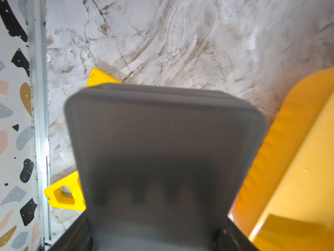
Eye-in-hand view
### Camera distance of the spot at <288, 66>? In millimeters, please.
184 millimeters

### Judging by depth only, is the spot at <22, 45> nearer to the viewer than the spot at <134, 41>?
No

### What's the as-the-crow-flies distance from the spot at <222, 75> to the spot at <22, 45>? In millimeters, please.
320 millimeters

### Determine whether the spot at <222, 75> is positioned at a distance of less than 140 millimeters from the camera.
No

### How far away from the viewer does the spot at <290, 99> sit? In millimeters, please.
176 millimeters

